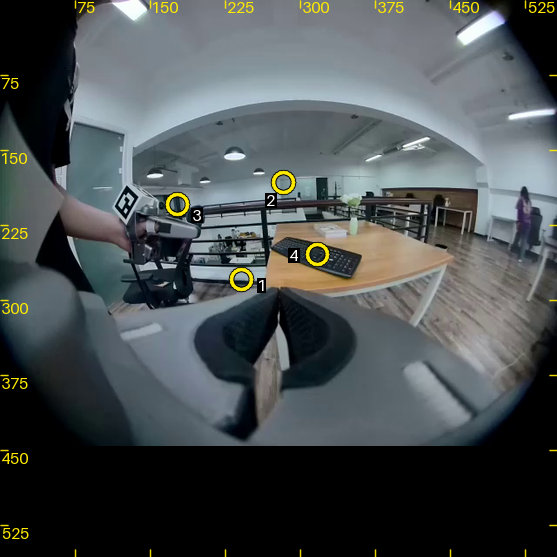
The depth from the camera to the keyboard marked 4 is 0.58m.
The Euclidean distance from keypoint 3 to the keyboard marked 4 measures 8.09m.
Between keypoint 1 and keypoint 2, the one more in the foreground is keypoint 1.
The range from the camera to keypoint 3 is 6.11m.
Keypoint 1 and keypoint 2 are 5.58m apart.
